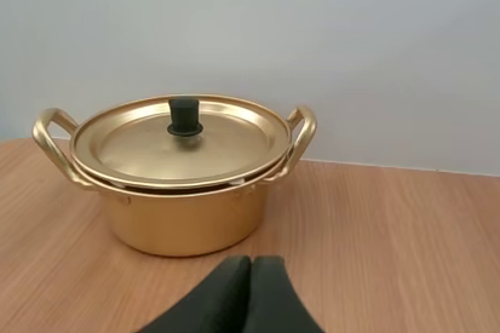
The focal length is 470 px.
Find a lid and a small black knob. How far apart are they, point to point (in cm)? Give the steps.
Lid: pixel (164, 144), depth ≈ 35.2 cm
Small black knob: pixel (184, 108), depth ≈ 35.0 cm
Gap in the image plane ≈ 3.1 cm
Depth gap = 35.2 - 35.0 = 0.2 cm
Straight-line distance = sqrt(gap in the image plane^2 + depth gap^2) = sqrt(3.1^2 + 0.2^2) = 3.1 cm
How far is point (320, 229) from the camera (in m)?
0.397
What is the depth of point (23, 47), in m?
0.469
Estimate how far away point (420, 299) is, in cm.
33.2
